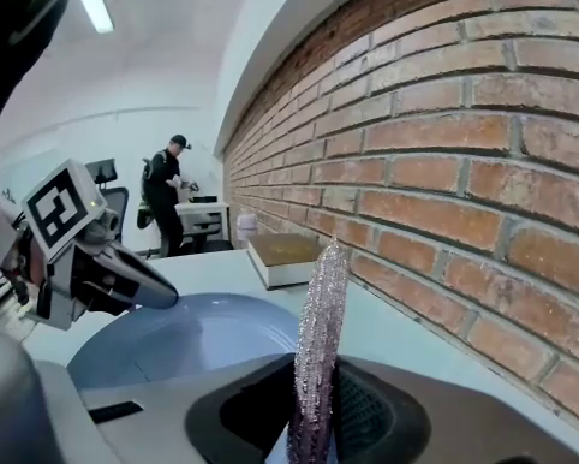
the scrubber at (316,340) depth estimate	8.0 cm
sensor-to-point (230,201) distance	192.9 cm
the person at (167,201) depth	133.0 cm
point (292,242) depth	44.4 cm
